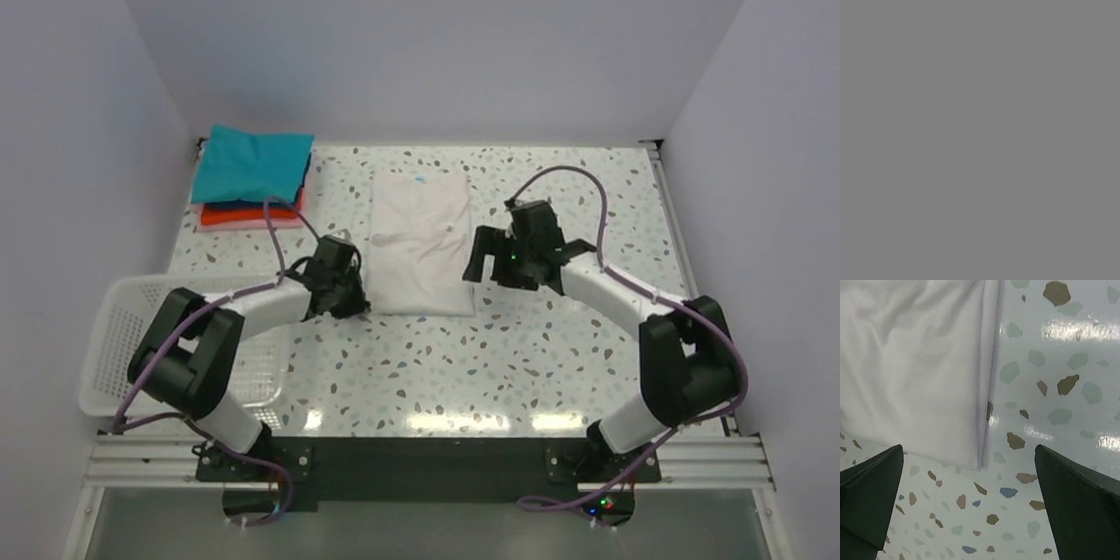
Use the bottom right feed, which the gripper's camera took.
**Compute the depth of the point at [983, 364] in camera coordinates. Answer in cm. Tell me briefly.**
From the viewpoint of this photo, the point at [983, 364] is 21.3 cm away.

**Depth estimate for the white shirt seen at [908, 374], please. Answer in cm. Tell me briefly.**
Looking through the camera, the white shirt seen at [908, 374] is about 24.5 cm away.

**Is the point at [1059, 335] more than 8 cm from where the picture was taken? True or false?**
true

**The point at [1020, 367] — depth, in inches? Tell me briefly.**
The range from the camera to the point at [1020, 367] is 7.9 in.

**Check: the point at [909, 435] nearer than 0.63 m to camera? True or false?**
true

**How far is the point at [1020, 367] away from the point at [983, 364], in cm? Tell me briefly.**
The distance from the point at [1020, 367] to the point at [983, 364] is 3.5 cm.

